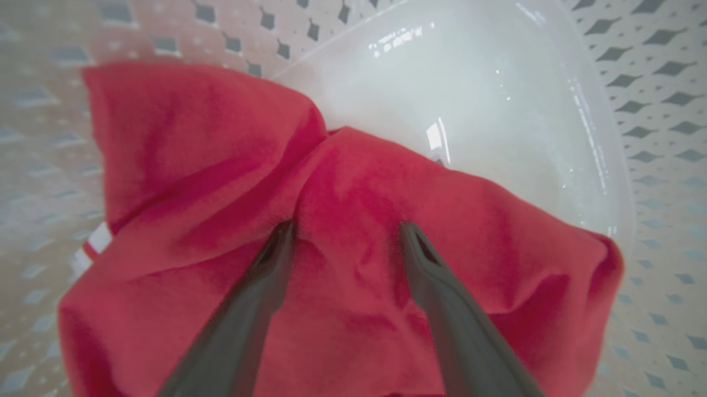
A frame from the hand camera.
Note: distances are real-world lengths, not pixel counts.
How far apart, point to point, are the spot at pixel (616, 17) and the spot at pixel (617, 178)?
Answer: roughly 3.8 inches
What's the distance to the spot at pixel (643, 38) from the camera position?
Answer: roughly 5.6 inches
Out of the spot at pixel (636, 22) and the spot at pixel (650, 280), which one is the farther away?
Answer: the spot at pixel (650, 280)
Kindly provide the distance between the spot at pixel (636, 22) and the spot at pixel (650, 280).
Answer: roughly 7.3 inches
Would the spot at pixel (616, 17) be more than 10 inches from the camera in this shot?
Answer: no
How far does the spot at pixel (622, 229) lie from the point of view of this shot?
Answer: roughly 7.1 inches
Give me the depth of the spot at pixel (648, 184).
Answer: roughly 6.7 inches
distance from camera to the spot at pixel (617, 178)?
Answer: roughly 6.6 inches
